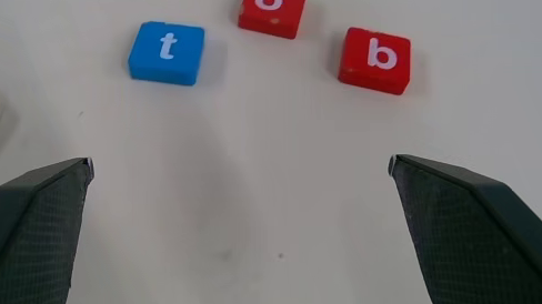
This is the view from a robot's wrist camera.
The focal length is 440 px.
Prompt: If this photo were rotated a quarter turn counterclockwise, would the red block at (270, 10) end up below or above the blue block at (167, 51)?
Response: above

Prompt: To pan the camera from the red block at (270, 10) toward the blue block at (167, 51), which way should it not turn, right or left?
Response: right

